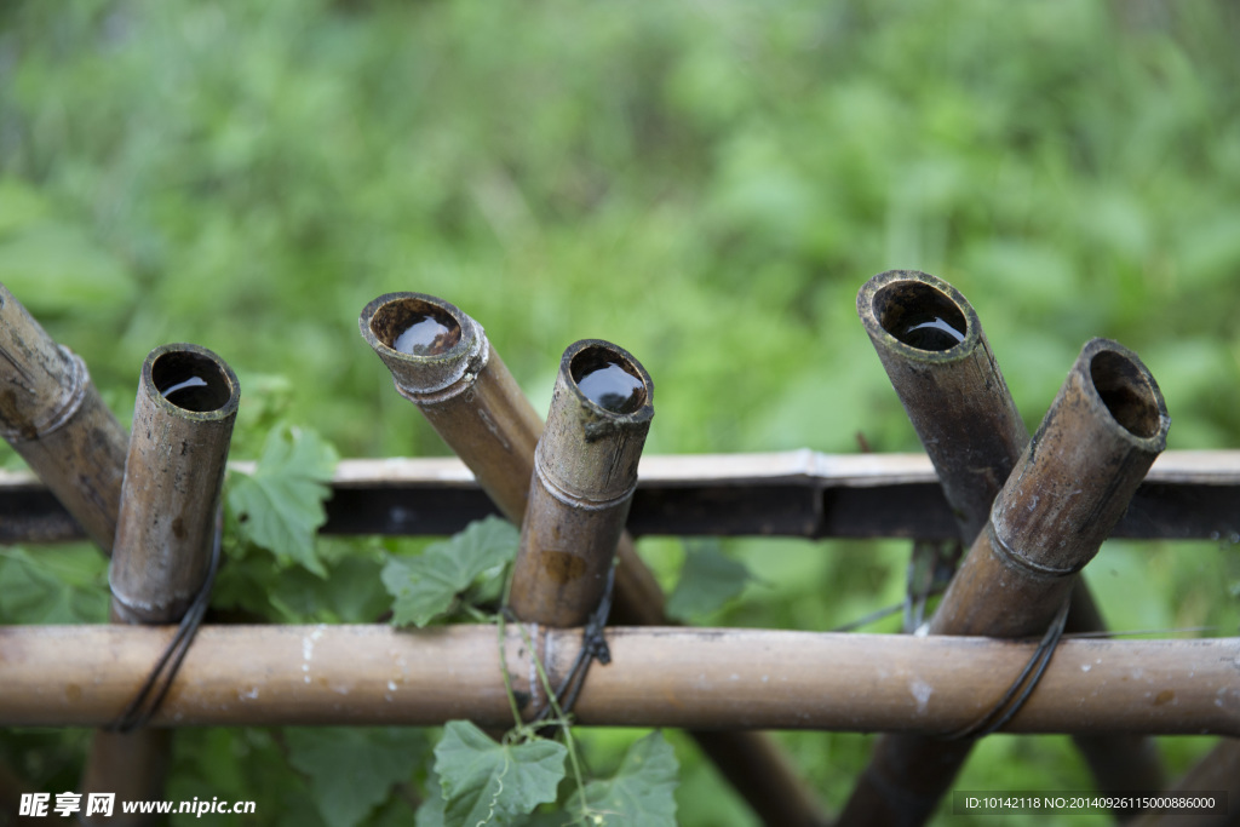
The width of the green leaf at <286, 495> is 4.5 cm.
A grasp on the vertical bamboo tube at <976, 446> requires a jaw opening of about 3.4 cm.
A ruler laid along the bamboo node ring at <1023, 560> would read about 3.6 cm.
